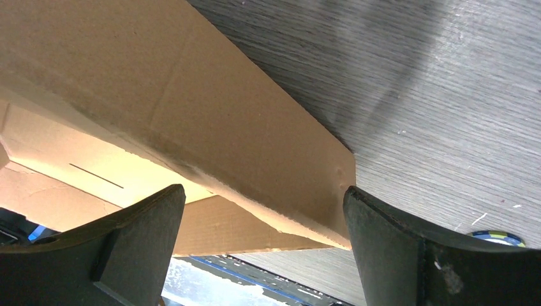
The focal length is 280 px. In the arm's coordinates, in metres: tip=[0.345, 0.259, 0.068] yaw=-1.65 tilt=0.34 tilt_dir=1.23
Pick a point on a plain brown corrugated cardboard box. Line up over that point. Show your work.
Plain brown corrugated cardboard box: pixel (122, 68)
Going straight down, the gripper lands at: (261, 189)
Gap right in the image ≈ -0.036 m
Gap up in the image ≈ 0.077 m
Image right, in the arm's axes = (cos(yaw), sin(yaw)) = (cos(-1.65), sin(-1.65)) = (-0.079, -0.997)
Image up, in the arm's axes = (-sin(yaw), cos(yaw)) = (0.997, -0.079)
Move = gap right × image right + gap up × image up = -0.036 × (-0.079, -0.997) + 0.077 × (0.997, -0.079) = (0.080, 0.030) m
Goal = tip + move = (0.345, 0.259) + (0.080, 0.030) = (0.425, 0.289) m
Length of the move = √(0.080² + 0.030²) = 0.085 m
Already lined up (within 0.02 m)? 0.085 ≥ 0.02, so no
